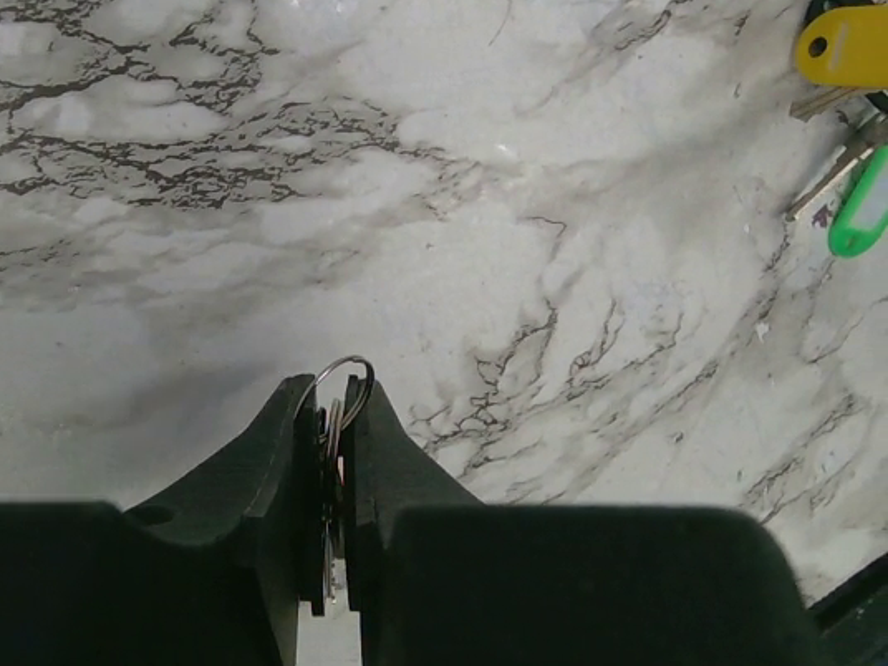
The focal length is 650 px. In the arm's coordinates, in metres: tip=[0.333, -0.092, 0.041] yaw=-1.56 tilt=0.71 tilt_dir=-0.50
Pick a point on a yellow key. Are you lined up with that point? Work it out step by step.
Yellow key: at (842, 52)
Going straight down, the gripper lands at: (299, 360)
Error right in the picture: about 0.165 m
Error up in the picture: about 0.082 m
Picture right, in the arm's axes = (cos(yaw), sin(yaw)) = (cos(-1.56), sin(-1.56)) = (0.011, -1.000)
Picture up, in the arm's axes = (-sin(yaw), cos(yaw)) = (1.000, 0.011)
Move = error right * picture right + error up * picture up = 0.165 * (0.011, -1.000) + 0.082 * (1.000, 0.011) = (0.084, -0.164) m
New position = tip + move = (0.333, -0.092) + (0.084, -0.164) = (0.417, -0.256) m
Length of the move = sqrt(0.084^2 + (-0.164)^2) = 0.184 m
Lined up (within 0.02 m)? 0.184 >= 0.02, so no
